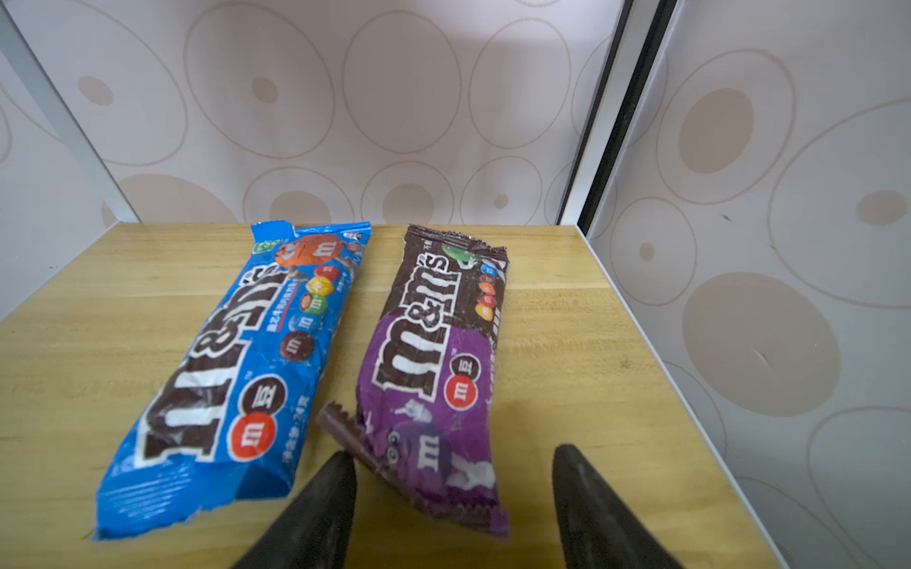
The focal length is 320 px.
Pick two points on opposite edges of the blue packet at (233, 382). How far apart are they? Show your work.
Physical size ~ 4.8 cm
Endpoints: (187, 354), (305, 425)
Size in the image = sqrt((305 - 187)**2 + (425 - 354)**2) = 138 px
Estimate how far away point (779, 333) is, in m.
0.23
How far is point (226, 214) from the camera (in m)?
0.31
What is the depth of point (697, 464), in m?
0.11
